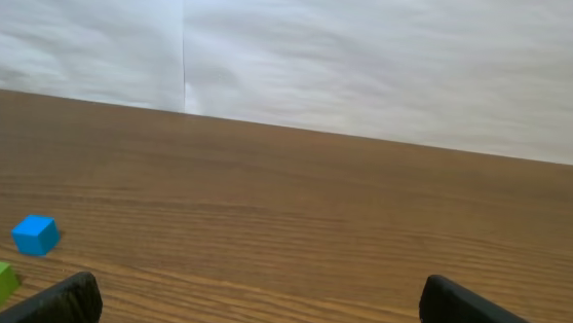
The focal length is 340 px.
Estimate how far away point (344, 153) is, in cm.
55.8
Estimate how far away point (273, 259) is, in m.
0.344
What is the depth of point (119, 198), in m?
0.410
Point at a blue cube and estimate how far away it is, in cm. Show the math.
Location: (35, 235)
Endpoints: (35, 215), (35, 255)
Span in pixels = 255 - 215 = 40 px
True span: about 3.9 cm
Distance = focal length * true span / span in pixels = 340 * 3.9 / 40 = 33.1 cm
